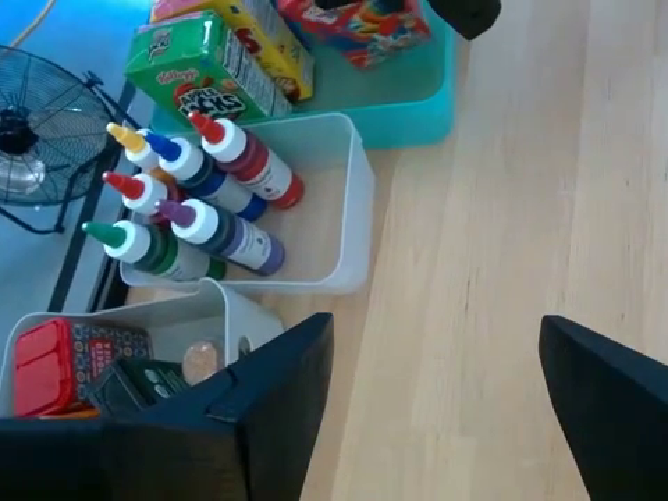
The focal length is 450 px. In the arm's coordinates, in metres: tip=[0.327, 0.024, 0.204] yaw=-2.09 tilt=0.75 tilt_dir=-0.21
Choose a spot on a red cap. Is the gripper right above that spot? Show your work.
Red cap: pixel (209, 127)
Where the gripper would land: (497, 389)
Offset right in the picture ≈ -0.166 m
Offset up in the picture ≈ 0.161 m
Picture right, in the arm's axes = (cos(yaw), sin(yaw)) = (cos(-2.09), sin(-2.09)) = (-0.496, -0.868)
Picture up, in the arm's axes = (-sin(yaw), cos(yaw)) = (0.868, -0.496)
Move = offset right × picture right + offset up × picture up = -0.166 × (-0.496, -0.868) + 0.161 × (0.868, -0.496) = (0.222, 0.064) m
Goal = tip + move = (0.327, 0.024) + (0.222, 0.064) = (0.549, 0.088) m
Distance to move = √(0.222² + 0.064²) = 0.231 m
Lined up (within 0.02 m)? 0.231 ≥ 0.02, so no
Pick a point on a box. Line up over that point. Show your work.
Box: pixel (192, 68)
Where the gripper would land: (497, 389)
Offset right in the picture ≈ -0.184 m
Offset up in the picture ≈ 0.209 m
Picture right, in the arm's axes = (cos(yaw), sin(yaw)) = (cos(-2.09), sin(-2.09)) = (-0.496, -0.868)
Picture up, in the arm's axes = (-sin(yaw), cos(yaw)) = (0.868, -0.496)
Move = offset right × picture right + offset up × picture up = -0.184 × (-0.496, -0.868) + 0.209 × (0.868, -0.496) = (0.273, 0.056) m
Goal = tip + move = (0.327, 0.024) + (0.273, 0.056) = (0.600, 0.080) m
Distance to move = √(0.273² + 0.056²) = 0.279 m
Lined up to begin with (within 0.02 m)? 0.279 ≥ 0.02, so no
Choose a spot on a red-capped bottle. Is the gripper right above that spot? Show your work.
Red-capped bottle: pixel (240, 152)
Where the gripper would land: (497, 389)
Offset right in the picture ≈ -0.158 m
Offset up in the picture ≈ 0.155 m
Picture right, in the arm's axes = (cos(yaw), sin(yaw)) = (cos(-2.09), sin(-2.09)) = (-0.496, -0.868)
Picture up, in the arm's axes = (-sin(yaw), cos(yaw)) = (0.868, -0.496)
Move = offset right × picture right + offset up × picture up = -0.158 × (-0.496, -0.868) + 0.155 × (0.868, -0.496) = (0.213, 0.060) m
Goal = tip + move = (0.327, 0.024) + (0.213, 0.060) = (0.540, 0.084) m
Distance to move = √(0.213² + 0.060²) = 0.221 m
Lined up (within 0.02 m)? 0.221 ≥ 0.02, so no
